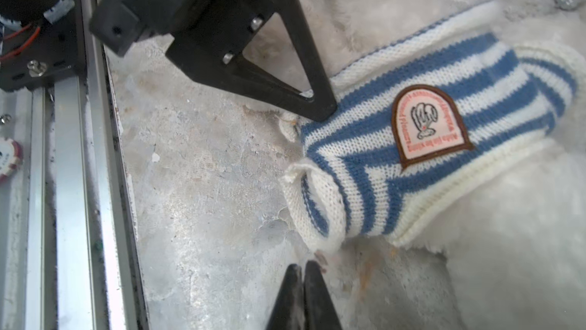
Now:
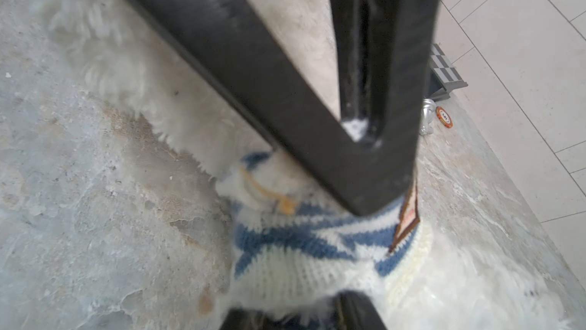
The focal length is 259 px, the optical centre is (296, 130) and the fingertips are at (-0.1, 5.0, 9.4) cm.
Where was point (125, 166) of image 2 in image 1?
[258, 134]
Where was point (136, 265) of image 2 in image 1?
[281, 193]
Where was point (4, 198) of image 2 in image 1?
[206, 165]
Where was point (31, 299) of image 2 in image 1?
[233, 214]
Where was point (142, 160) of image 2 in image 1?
[266, 128]
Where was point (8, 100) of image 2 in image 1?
[192, 114]
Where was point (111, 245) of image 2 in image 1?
[264, 182]
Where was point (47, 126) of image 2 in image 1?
[212, 122]
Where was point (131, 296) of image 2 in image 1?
[282, 210]
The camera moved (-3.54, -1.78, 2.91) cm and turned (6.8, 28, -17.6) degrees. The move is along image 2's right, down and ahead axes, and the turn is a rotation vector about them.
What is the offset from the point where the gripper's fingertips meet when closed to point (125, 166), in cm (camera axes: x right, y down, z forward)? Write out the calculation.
Match in image 1: (258, 134)
Lens distortion: small, but non-square pixels can throw off triangulation
Depth ≈ 15.1 cm
Right of the camera ≈ -10.0 cm
Down from the camera ≈ 1.9 cm
Offset = (right, down, depth) - fingertips = (-10.0, 1.9, 15.1) - (-0.1, 5.0, 9.4) = (-9.9, -3.1, 5.7) cm
Would the fingertips close on that exact spot? no
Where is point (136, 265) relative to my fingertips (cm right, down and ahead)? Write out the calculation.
Match in image 1: (281, 193)
Lens distortion: small
With the camera's turn undone = (281, 193) rotated by (-6.8, -28, 17.6) degrees = (106, 211)
Disparity in y = 211 - 265 = -54 px
Pixels from centre = 211 - 130 = 81 px
Depth = (focal length × move down - pixels from centre × move ahead) / disparity = (259 × (-1.78) - 81 × 2.91) / (-54) = (-461.02 - 235.71) / (-54) = -696.73 / (-54) = 12.9 cm
Right of the camera ≈ -8.0 cm
Down from the camera ≈ 6.3 cm
Offset = (right, down, depth) - fingertips = (-8.0, 6.3, 12.9) - (-0.1, 5.0, 9.4) = (-7.9, 1.3, 3.5) cm
Would the fingertips close on that exact spot? no
